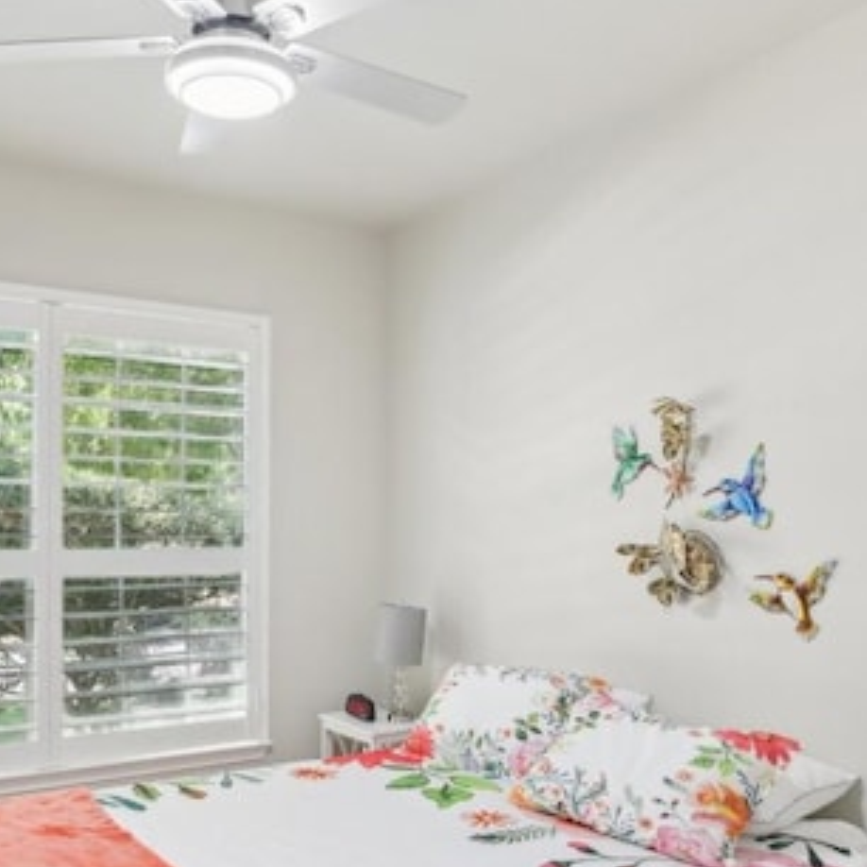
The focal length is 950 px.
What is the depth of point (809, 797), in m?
2.389
